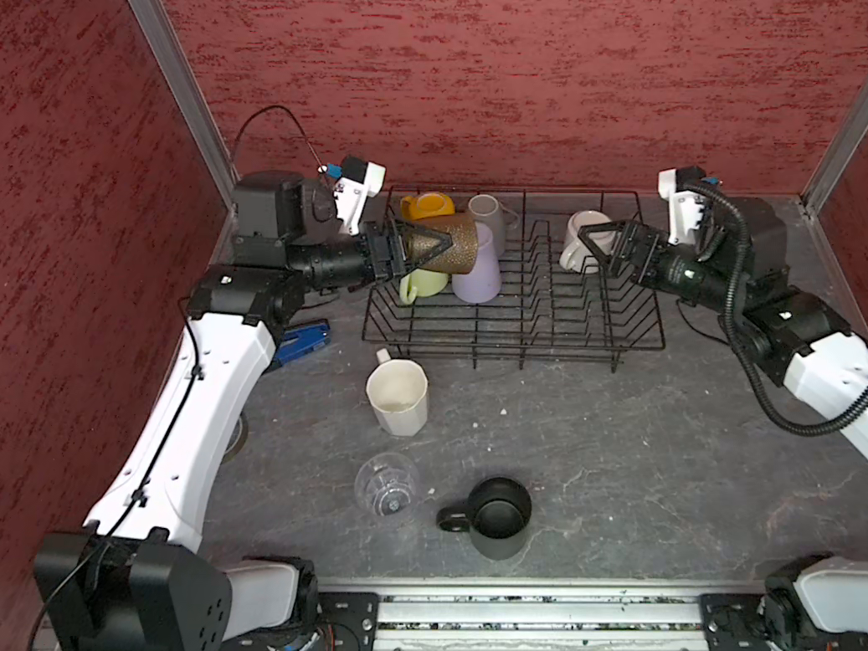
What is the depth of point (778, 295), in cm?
60.6
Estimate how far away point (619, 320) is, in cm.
102.4
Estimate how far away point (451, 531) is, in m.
0.81
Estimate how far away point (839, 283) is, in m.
1.18
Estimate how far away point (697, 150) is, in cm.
118.2
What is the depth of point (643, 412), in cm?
94.8
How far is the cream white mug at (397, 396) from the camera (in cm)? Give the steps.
True span ~ 10.7 cm
Edges: (397, 358), (397, 435)
Apparent span = 435 - 358 = 77 px
Focal length ~ 610 px
Depth = focal length * true span / apparent span = 610 * 10.7 / 77 = 84.8 cm
